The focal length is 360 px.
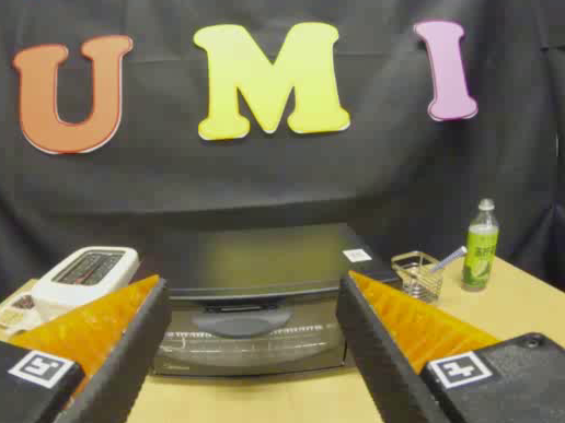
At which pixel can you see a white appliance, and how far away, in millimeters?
(88,275), 455 millimeters

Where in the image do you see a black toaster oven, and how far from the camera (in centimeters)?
(251,303), 37.2 centimeters

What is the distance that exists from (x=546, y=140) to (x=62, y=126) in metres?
1.33

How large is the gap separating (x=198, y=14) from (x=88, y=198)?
552mm

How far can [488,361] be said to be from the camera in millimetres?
75

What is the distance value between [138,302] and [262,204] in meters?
0.63

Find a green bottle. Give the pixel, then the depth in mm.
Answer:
(481, 248), 580 mm

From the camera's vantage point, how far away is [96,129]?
683mm

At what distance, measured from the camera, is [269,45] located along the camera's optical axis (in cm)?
74.3

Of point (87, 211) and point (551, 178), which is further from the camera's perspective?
point (551, 178)

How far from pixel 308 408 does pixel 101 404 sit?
0.41 meters

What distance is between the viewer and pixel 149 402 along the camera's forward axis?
38.8 cm

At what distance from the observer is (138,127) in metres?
0.70

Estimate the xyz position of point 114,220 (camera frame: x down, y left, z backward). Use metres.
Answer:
(0.032, 0.356, -0.710)

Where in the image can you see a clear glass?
(418, 275)

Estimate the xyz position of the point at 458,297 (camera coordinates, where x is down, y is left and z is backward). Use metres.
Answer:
(0.203, -0.335, -0.615)

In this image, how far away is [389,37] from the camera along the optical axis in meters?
0.78

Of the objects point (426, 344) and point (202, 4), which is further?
point (202, 4)

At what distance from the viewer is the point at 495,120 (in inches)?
33.05

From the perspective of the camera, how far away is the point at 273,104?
752mm
